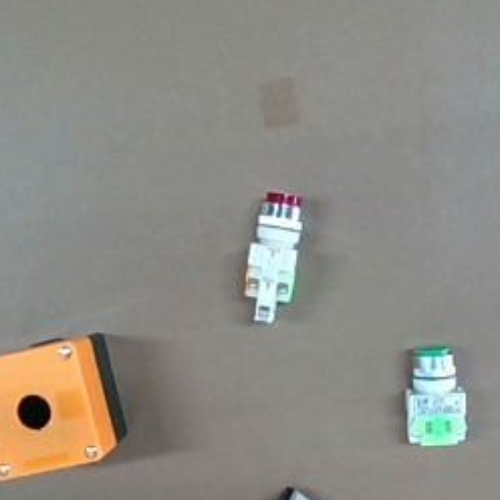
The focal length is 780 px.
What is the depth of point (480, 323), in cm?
53.3
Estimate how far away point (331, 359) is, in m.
0.540
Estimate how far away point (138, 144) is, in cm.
52.4
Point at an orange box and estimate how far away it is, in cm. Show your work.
Location: (47, 406)
Endpoints: (33, 347), (62, 467)
Apparent size = √((62 - 33)² + (467 - 347)²) = 123 px
Real size ≈ 7.7 cm
Depth = focal length × real size / apparent size = 780 × 7.7 / 123 = 48.8 cm
